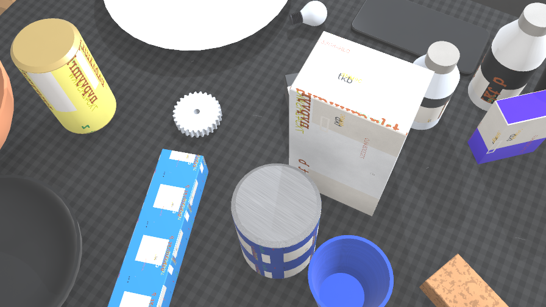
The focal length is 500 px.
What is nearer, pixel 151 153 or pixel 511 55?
pixel 511 55

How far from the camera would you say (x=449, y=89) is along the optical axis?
0.50 meters

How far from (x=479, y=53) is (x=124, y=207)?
1.454 feet

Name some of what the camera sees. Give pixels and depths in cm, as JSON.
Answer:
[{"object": "phone", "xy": [419, 30], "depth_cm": 61.5}, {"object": "box", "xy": [510, 128], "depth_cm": 47.3}, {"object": "bottle", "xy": [439, 84], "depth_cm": 49.2}, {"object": "gear", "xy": [197, 114], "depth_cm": 56.4}]

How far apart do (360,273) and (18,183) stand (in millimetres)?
345

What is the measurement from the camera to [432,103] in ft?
1.69

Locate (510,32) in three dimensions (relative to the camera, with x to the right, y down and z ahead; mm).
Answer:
(231, -118, 489)

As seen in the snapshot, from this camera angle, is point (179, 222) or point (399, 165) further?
point (399, 165)

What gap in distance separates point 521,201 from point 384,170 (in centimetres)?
19.1

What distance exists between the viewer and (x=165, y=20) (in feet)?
2.10

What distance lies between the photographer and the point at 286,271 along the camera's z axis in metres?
0.46

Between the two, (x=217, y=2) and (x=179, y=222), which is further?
(x=217, y=2)

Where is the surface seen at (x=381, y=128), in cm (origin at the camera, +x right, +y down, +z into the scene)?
(8.0, -1.9, 37.3)

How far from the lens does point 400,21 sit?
2.045ft

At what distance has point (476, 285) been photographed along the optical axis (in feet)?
1.49

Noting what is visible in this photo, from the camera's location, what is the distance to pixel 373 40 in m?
0.62

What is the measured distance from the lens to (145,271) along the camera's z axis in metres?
0.46

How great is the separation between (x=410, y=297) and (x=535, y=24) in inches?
10.98
